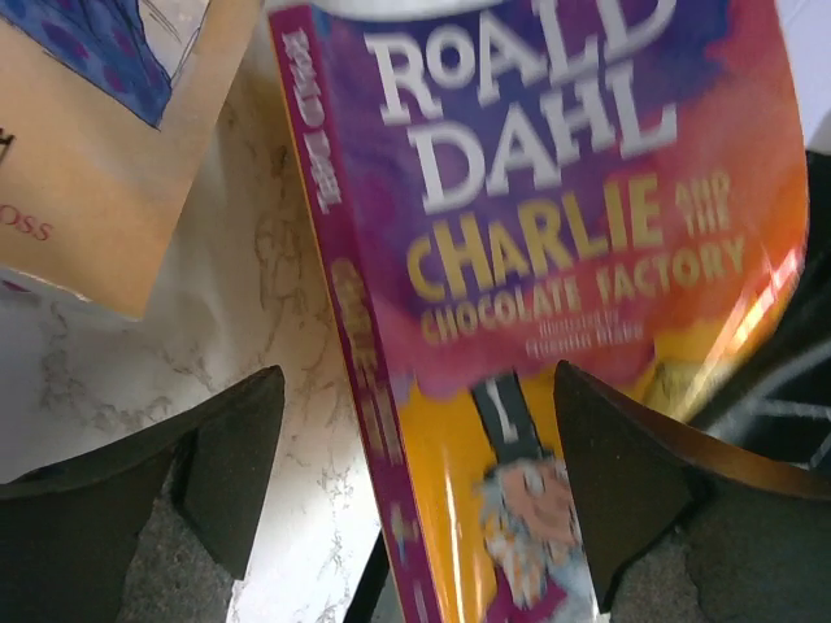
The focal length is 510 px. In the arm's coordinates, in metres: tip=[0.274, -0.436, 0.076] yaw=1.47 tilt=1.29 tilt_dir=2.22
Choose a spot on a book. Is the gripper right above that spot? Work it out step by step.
Book: pixel (547, 182)
Where the gripper would land: (417, 377)
Error right in the picture: about 0.010 m
Error up in the picture: about 0.055 m
Picture right, in the arm's axes = (cos(yaw), sin(yaw)) = (cos(1.47), sin(1.47)) = (0.101, 0.995)
Picture up, in the arm's axes = (-sin(yaw), cos(yaw)) = (-0.995, 0.101)
Move = error right * picture right + error up * picture up = 0.010 * (0.101, 0.995) + 0.055 * (-0.995, 0.101) = (-0.054, 0.016) m
Target = tip + move = (0.274, -0.436) + (-0.054, 0.016) = (0.220, -0.420) m
Distance to move = sqrt((-0.054)^2 + 0.016^2) = 0.056 m
Lined up (within 0.02 m)? 0.056 >= 0.02, so no
